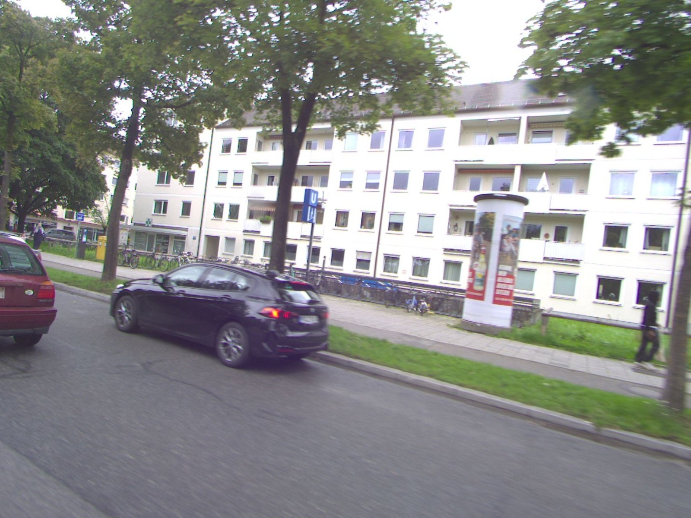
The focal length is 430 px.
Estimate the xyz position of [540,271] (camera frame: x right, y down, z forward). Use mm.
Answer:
(11817, 737, 26682)

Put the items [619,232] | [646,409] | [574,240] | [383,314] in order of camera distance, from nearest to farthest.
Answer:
[646,409] < [383,314] < [574,240] < [619,232]

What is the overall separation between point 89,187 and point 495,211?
104ft

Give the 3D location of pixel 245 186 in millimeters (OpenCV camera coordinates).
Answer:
(-8936, -6226, 37653)

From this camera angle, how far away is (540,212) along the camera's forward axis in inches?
1057

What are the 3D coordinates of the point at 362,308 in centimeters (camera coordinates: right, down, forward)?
(60, 175, 1547)

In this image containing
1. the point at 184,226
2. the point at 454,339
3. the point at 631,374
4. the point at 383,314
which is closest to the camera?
the point at 631,374

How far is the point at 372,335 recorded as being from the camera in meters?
10.0

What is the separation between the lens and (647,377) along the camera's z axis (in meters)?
9.09

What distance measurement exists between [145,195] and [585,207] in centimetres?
3933

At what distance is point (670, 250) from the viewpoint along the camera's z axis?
24.0 meters

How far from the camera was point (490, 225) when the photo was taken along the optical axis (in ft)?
42.2

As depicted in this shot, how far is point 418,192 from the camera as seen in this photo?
30.5 m

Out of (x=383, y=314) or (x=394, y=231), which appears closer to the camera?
(x=383, y=314)

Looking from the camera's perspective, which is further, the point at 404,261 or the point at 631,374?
the point at 404,261

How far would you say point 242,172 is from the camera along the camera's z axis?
125 feet

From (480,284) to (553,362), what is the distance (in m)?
3.75

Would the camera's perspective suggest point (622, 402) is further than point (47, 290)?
Yes

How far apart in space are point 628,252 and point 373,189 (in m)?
19.4

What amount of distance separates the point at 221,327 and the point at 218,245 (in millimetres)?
36850

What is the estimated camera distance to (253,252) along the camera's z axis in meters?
36.7

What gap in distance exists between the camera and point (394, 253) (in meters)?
30.9

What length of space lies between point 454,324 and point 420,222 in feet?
57.3
